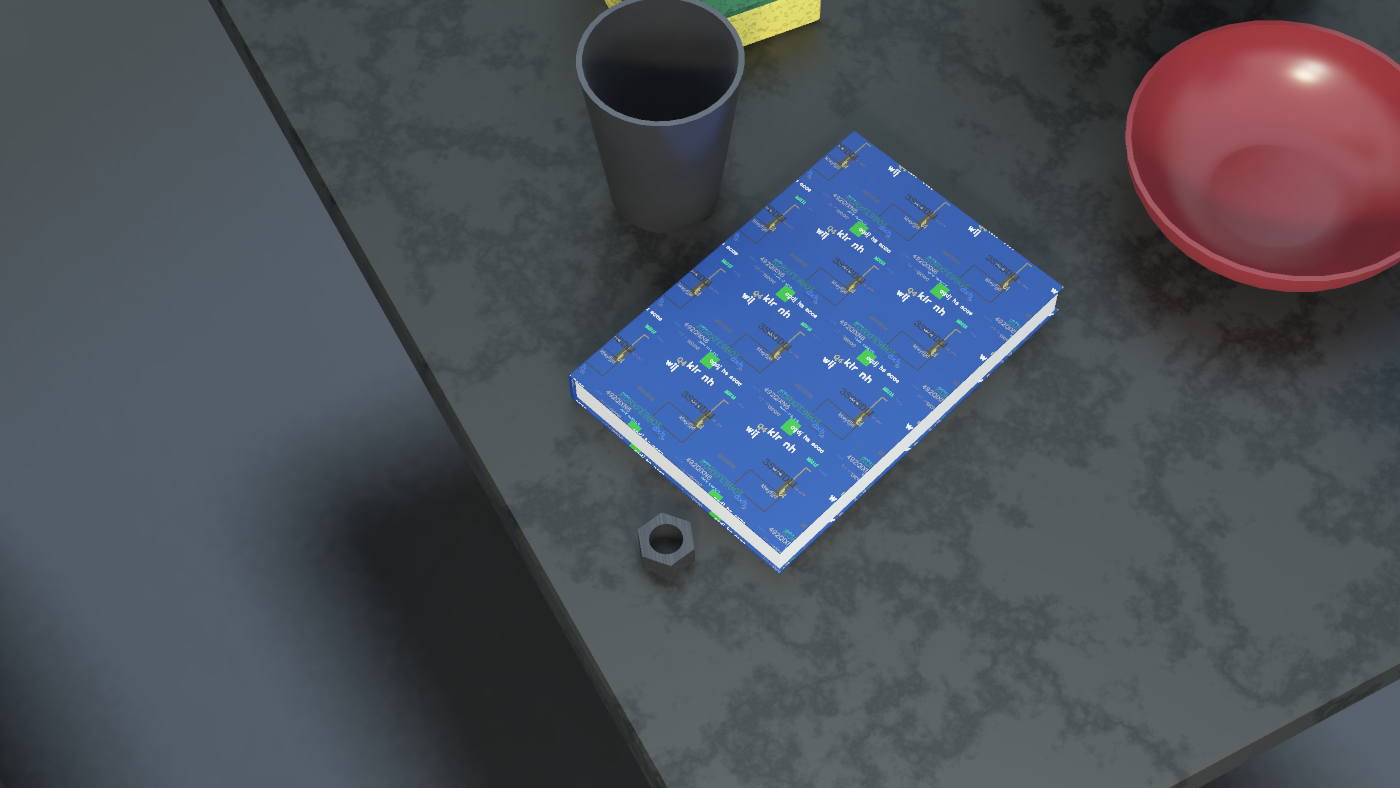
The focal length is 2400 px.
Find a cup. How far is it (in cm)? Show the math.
Pixel: (662, 83)
Endpoints: (589, 116), (733, 116)
Size in pixels = 733 - 589 = 144 px
Actual size ≈ 7.1 cm
Distance from the camera = focal length * actual size / size in pixels = 2400 * 7.1 / 144 = 118.3 cm
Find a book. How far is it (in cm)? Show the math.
Pixel: (815, 348)
Endpoints: (724, 243), (914, 445)
Size in pixels = sqrt((914 - 724)^2 + (445 - 243)^2) = 277 px
Actual size ≈ 14.7 cm
Distance from the camera = focal length * actual size / size in pixels = 2400 * 14.7 / 277 = 127.4 cm
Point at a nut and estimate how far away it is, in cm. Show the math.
Pixel: (662, 530)
Endpoints: (661, 513), (671, 577)
Size in pixels = sqrt((671 - 661)^2 + (577 - 513)^2) = 65 px
Actual size ≈ 3.2 cm
Distance from the camera = focal length * actual size / size in pixels = 2400 * 3.2 / 65 = 118.2 cm
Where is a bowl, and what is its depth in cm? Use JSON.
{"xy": [1272, 154], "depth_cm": 128.8}
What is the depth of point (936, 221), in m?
1.25
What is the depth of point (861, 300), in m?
1.22
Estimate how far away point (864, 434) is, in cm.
118.0
